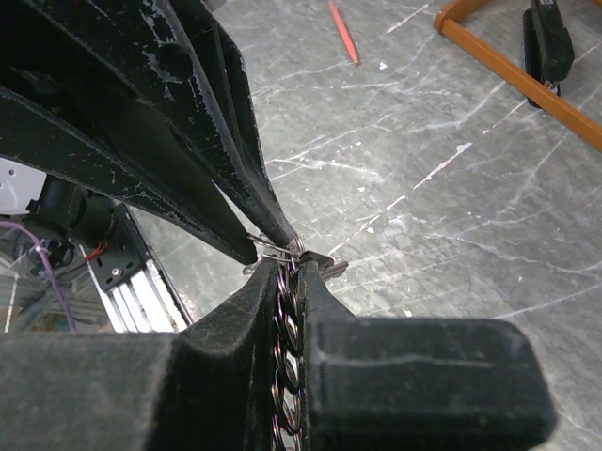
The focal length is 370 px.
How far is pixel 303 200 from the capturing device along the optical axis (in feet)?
1.66

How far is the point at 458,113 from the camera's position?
0.50 meters

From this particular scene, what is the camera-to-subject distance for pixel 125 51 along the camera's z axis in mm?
79

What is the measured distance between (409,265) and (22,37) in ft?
1.37

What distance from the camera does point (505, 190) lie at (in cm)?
45.2

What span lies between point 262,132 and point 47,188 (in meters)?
0.28

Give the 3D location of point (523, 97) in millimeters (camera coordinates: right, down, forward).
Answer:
(287, -168, 488)

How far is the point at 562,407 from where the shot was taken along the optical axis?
36.8 cm

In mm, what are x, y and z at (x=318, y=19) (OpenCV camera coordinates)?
(17, -339, 610)

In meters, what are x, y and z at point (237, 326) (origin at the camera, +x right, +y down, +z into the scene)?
(-0.015, 0.023, 0.081)

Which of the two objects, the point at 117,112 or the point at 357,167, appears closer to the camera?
the point at 117,112

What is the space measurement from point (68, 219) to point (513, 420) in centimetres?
51.5

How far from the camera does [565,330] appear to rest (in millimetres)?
389

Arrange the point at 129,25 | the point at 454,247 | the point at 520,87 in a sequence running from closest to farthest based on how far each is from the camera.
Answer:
1. the point at 129,25
2. the point at 454,247
3. the point at 520,87

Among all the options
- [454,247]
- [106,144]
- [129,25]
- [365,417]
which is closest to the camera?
[365,417]

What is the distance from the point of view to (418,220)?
0.46 metres

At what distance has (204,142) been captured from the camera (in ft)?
0.34

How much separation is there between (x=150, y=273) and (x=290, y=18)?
473 millimetres

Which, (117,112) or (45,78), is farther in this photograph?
(117,112)

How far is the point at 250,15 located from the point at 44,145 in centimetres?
65.7

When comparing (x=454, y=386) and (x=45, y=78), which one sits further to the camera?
(x=45, y=78)

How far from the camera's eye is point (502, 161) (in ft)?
1.52

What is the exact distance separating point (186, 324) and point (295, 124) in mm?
320
